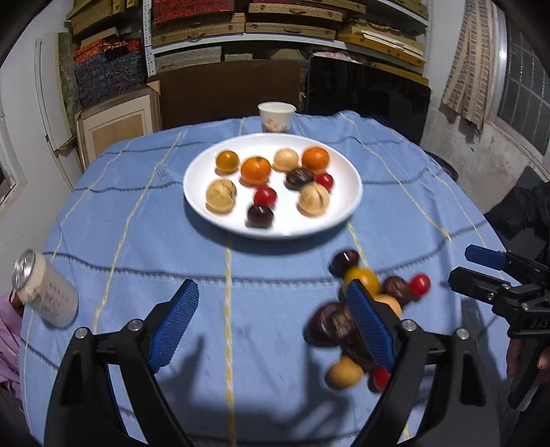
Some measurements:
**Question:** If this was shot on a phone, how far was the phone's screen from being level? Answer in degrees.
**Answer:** 43

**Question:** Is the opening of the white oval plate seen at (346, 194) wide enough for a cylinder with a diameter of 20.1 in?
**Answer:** no

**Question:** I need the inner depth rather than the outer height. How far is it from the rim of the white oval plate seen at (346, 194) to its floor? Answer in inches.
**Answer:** 1.3

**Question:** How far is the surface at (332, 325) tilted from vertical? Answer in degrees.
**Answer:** 83

